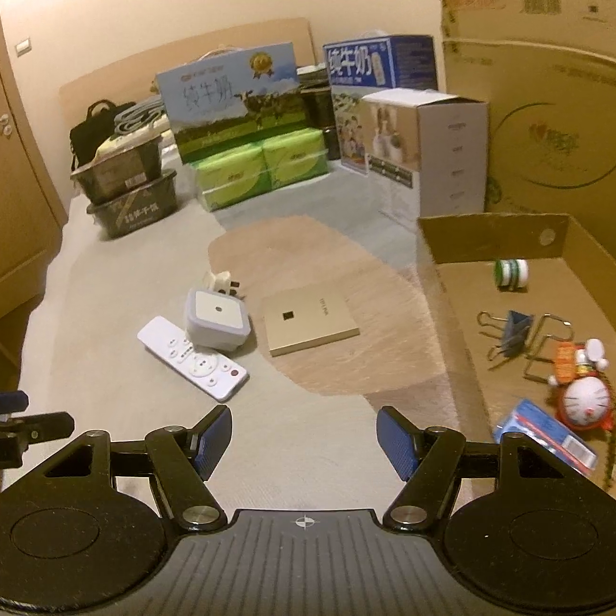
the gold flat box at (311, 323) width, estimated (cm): 9
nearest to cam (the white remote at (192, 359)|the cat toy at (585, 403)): cat toy
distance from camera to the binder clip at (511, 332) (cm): 27
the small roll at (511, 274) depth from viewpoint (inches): 13
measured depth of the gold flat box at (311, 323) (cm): 35
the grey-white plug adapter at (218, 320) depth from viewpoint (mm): 331
